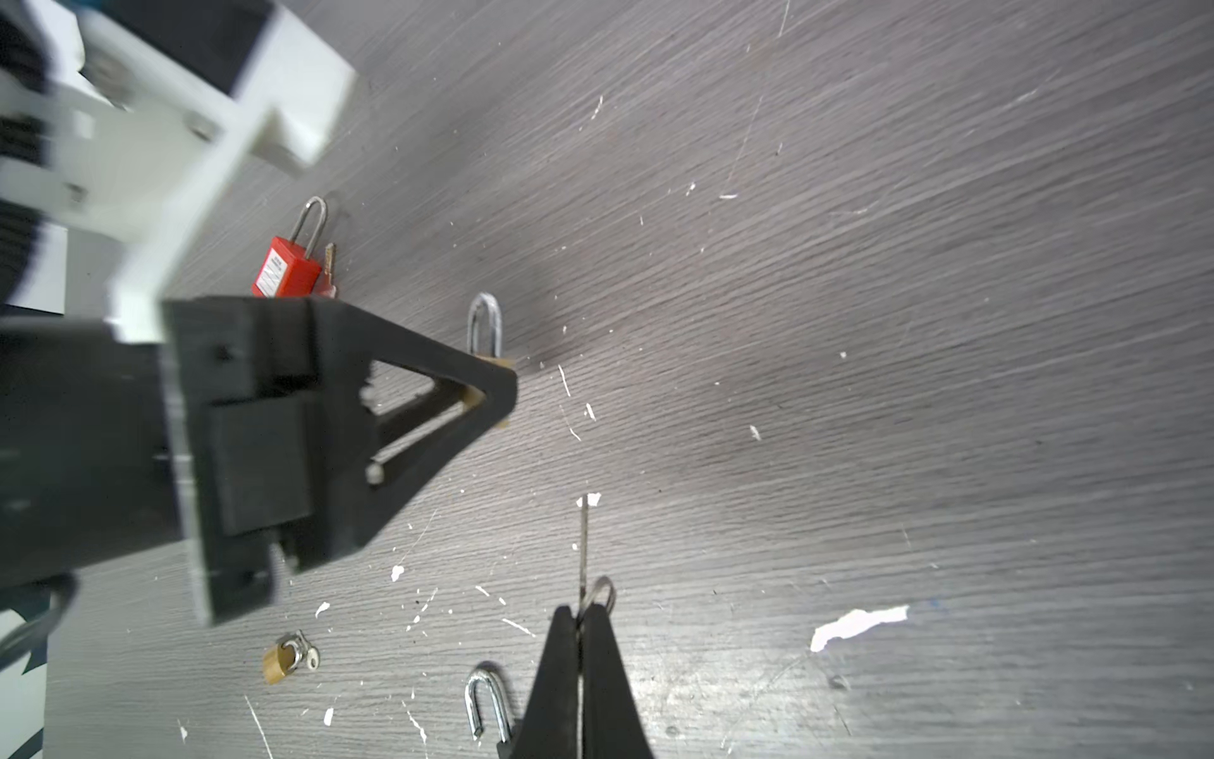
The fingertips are ten centimetres off the work surface.
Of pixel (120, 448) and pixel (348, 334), pixel (348, 334) is lower.
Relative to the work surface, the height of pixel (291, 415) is thirteen centimetres.
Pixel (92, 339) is fifteen centimetres above the work surface.
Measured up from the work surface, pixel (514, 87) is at zero centimetres.
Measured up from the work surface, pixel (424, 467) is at nine centimetres.
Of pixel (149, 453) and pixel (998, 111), pixel (998, 111) is lower.
